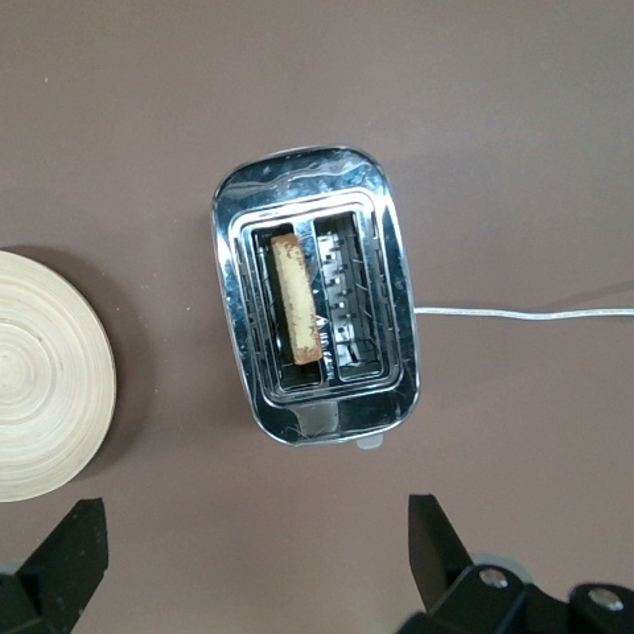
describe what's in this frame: A top-down view of a shiny metal toaster with a slice of bread in one slot and a white cord, beside a round pale object with concentric rings on a brownish surface, with black gripper fingers at the bottom.
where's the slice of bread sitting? in the toaster's left slot
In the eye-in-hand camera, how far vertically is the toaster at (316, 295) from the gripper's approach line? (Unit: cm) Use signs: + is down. -4.8
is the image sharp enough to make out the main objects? Yes, the main objects are clear and reasonably in focus.
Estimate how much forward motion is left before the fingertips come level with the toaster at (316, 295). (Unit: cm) 27.9
